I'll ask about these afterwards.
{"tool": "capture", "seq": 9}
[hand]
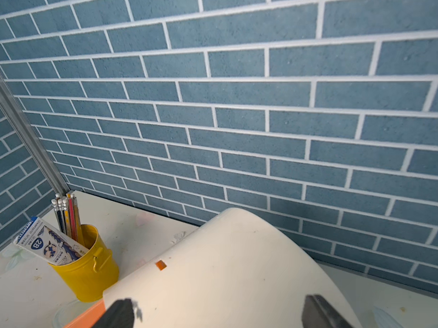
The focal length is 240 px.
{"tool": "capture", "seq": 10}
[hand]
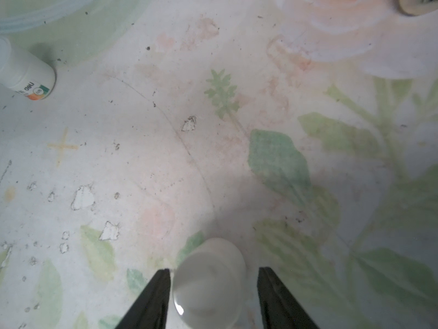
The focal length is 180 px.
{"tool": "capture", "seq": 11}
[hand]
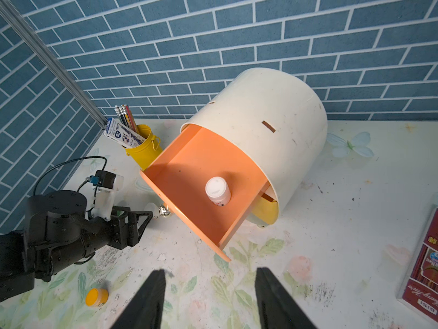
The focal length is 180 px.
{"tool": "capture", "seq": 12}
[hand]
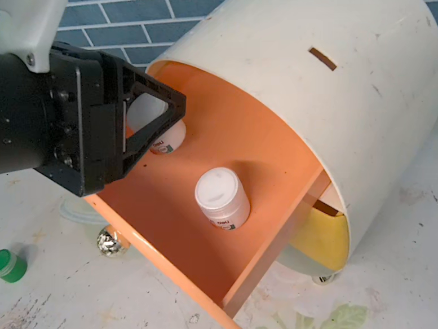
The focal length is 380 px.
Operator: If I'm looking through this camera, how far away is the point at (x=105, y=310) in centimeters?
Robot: about 46.8 centimeters
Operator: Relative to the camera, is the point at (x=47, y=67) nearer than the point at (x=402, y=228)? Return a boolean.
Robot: true
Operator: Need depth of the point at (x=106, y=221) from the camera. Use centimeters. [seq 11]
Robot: about 33.9 centimeters
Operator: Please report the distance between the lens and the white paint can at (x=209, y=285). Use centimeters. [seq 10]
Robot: about 8.4 centimeters
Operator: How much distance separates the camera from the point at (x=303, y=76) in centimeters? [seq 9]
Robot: about 32.7 centimeters
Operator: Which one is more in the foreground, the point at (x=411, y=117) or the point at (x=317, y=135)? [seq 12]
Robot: the point at (x=317, y=135)
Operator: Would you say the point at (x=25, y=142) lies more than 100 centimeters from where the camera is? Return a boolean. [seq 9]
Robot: false
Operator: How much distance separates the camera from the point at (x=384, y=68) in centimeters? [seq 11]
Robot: about 47.1 centimeters
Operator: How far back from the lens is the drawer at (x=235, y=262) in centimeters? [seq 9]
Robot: about 22.0 centimeters
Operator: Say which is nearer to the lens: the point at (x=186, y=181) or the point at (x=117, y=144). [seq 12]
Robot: the point at (x=117, y=144)
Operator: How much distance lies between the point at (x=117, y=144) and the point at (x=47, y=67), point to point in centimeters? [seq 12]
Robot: about 4.9 centimeters
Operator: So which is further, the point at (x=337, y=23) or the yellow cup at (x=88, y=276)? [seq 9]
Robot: the yellow cup at (x=88, y=276)
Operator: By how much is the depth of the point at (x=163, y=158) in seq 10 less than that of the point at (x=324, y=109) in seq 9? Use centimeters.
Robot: 20.7 centimeters
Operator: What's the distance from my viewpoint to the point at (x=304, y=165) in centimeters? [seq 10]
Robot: about 11.6 centimeters
